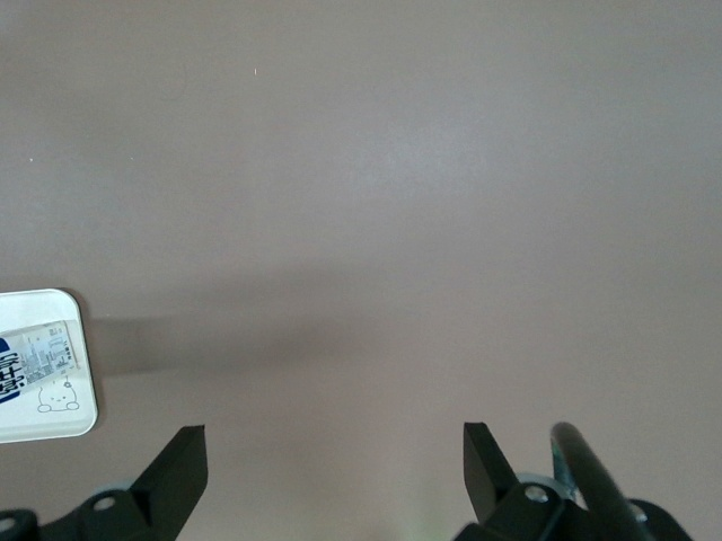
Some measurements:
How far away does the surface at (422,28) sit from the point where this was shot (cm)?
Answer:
Estimated at 56.9 cm.
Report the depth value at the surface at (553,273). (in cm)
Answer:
It's 62.2 cm away.
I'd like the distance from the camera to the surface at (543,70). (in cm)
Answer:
Around 58.0 cm.
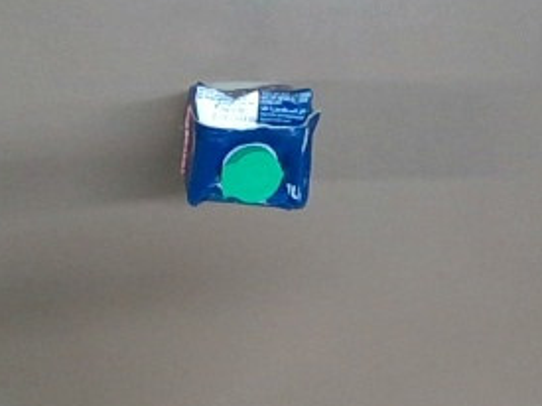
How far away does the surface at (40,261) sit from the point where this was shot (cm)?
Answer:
Estimated at 62.7 cm.
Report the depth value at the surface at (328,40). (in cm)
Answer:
It's 60.2 cm away.
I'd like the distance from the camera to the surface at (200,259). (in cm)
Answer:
Around 63.5 cm.
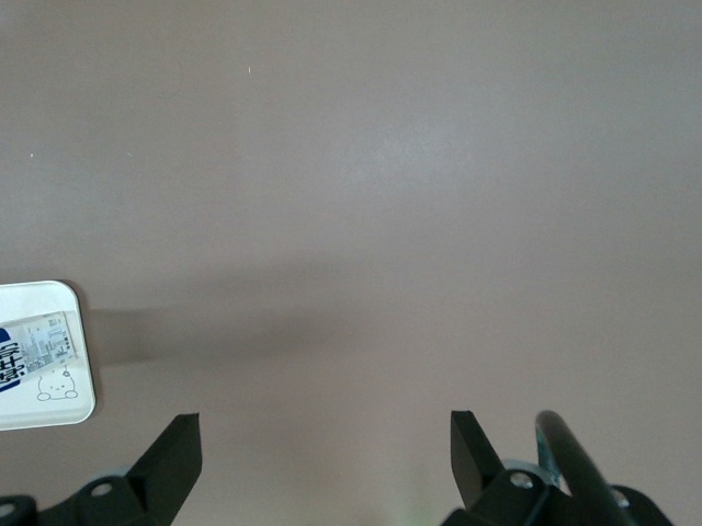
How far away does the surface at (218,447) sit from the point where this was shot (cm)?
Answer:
Estimated at 65.5 cm.
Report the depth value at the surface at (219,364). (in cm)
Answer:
It's 63.4 cm away.
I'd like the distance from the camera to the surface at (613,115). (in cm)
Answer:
Around 59.2 cm.
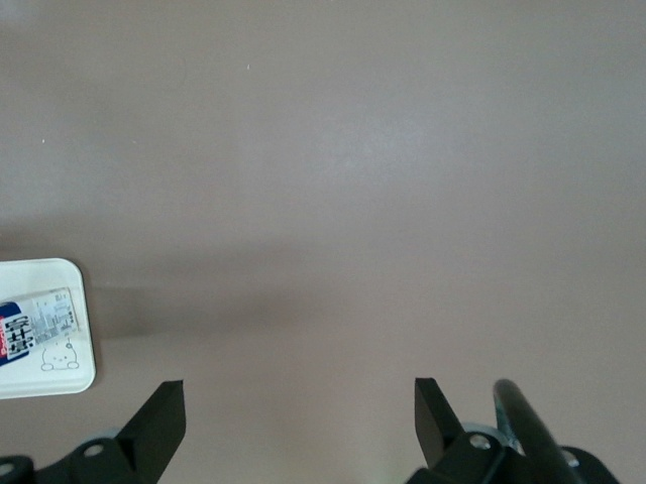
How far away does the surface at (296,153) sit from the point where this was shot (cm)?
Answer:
Estimated at 58.9 cm.
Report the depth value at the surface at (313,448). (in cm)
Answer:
It's 65.6 cm away.
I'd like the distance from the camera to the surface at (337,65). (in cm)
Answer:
Around 57.3 cm.
